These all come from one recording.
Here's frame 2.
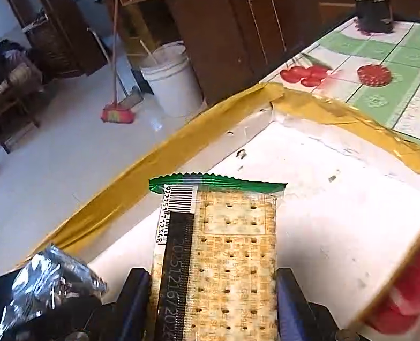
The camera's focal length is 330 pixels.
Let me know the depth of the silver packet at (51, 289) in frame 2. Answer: 14.2 cm
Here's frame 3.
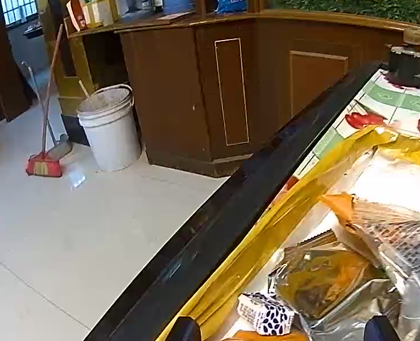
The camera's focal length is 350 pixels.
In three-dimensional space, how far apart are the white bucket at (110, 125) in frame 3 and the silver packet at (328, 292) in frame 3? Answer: 173.0 cm
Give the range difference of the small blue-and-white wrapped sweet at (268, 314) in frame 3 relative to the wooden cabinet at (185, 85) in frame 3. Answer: -131.4 cm
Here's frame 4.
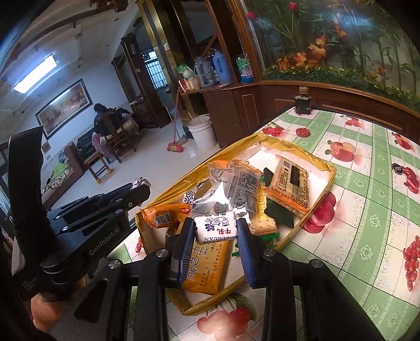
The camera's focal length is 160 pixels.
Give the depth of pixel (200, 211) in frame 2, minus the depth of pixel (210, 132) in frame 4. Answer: -177.3 cm
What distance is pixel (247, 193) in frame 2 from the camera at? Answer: 14.0 cm
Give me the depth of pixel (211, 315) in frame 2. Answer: 10.6 cm
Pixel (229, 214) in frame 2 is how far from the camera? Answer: 13.3 cm
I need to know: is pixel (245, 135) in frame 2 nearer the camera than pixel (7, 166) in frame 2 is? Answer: yes
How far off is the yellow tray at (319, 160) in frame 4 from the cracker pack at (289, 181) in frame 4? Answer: 9.4 cm
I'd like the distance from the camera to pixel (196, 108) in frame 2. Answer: 198.9 cm
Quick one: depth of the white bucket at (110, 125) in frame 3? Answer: 176.6 cm
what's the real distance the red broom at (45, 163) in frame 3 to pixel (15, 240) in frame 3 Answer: 56.2 cm
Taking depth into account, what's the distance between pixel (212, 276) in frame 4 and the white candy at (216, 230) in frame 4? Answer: 9.0 cm
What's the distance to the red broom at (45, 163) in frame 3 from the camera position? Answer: 198.5 cm
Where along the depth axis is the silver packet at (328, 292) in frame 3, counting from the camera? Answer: 16.0 cm
